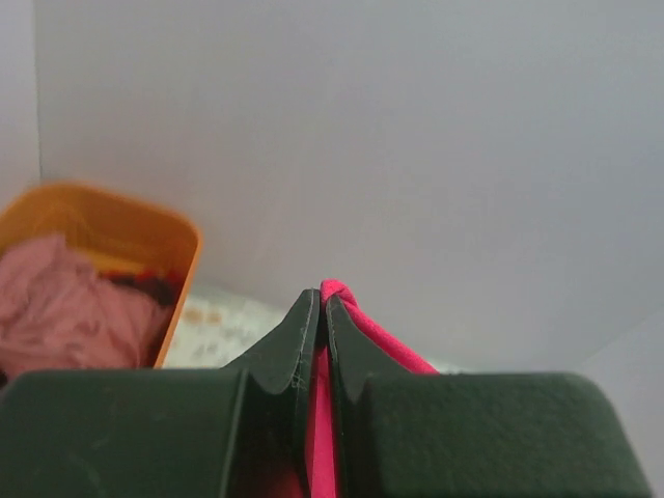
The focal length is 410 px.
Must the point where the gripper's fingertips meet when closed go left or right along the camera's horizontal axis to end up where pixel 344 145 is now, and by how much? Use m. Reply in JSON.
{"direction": "right", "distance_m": 0.034}

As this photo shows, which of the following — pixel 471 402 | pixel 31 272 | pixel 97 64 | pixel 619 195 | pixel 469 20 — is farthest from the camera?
pixel 619 195

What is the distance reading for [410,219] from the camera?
0.713 metres

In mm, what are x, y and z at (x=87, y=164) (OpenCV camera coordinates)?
(-380, -142, 648)

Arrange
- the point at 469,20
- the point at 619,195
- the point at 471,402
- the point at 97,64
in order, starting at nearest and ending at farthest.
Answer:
the point at 471,402 → the point at 469,20 → the point at 97,64 → the point at 619,195

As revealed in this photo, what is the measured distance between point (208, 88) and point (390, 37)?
10.30 inches

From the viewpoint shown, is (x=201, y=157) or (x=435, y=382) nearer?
(x=435, y=382)

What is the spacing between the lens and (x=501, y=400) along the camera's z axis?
31 millimetres

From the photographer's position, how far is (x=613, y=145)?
0.622 meters

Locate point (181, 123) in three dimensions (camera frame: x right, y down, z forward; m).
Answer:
(-0.214, -0.193, 0.608)

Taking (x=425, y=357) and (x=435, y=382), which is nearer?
(x=435, y=382)

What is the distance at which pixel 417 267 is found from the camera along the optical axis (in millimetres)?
778

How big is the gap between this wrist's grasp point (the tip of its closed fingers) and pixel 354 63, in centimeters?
49.4

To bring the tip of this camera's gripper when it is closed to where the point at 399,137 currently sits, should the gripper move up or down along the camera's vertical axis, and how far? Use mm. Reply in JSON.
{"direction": "up", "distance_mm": 194}

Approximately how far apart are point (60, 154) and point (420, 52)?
0.566 meters

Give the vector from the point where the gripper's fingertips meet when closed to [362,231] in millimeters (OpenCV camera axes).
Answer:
(71, -55, 581)

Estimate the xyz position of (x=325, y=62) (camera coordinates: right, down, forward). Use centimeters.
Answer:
(0.2, -26.0, 55.5)

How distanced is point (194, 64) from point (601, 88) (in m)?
0.572

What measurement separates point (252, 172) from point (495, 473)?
2.163 feet

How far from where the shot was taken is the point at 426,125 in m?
0.609

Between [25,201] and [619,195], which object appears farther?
[619,195]

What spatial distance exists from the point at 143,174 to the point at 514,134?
0.588 meters

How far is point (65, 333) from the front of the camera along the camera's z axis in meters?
0.529

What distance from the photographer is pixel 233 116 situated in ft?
1.972

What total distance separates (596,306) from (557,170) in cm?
36.8

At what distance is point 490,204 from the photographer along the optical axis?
2.275ft

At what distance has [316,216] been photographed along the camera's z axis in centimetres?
71.0
